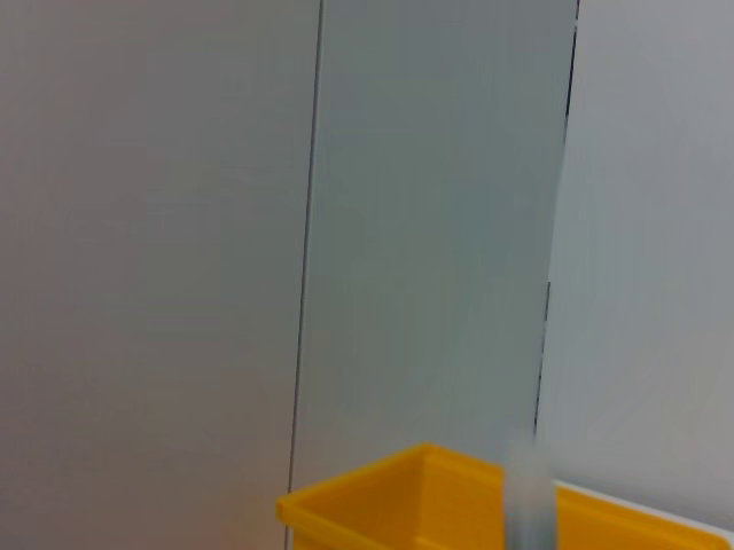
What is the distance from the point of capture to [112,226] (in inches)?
13.00

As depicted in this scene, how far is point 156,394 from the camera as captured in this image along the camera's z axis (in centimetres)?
36.1

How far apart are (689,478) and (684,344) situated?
13.4 cm

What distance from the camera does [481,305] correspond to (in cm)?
64.6

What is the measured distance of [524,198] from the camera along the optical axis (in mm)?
694

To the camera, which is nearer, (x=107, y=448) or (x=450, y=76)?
(x=107, y=448)

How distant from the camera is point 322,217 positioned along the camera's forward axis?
0.448 m

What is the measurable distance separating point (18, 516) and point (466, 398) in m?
0.414

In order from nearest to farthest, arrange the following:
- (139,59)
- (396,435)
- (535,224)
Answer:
(139,59) < (396,435) < (535,224)

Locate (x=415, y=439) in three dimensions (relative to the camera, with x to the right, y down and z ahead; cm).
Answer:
(4.6, 13.3, 57.6)

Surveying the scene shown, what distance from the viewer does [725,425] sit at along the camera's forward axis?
684mm

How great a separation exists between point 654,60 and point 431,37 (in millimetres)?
303

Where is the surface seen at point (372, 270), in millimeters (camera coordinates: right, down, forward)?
(9, -5, 498)

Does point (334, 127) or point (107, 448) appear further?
point (334, 127)

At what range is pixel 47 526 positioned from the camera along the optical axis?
1.059ft

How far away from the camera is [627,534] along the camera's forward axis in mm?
378

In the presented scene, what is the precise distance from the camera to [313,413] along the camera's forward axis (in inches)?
18.21

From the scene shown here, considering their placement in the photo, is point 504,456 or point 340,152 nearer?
point 340,152

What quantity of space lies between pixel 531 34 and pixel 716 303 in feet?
1.031

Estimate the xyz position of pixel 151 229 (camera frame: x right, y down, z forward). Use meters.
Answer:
(-0.103, -0.024, 0.347)

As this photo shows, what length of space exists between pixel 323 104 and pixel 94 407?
225 mm

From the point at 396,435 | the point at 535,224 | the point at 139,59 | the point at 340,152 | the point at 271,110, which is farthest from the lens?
the point at 535,224

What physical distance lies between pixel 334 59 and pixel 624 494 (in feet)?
1.819
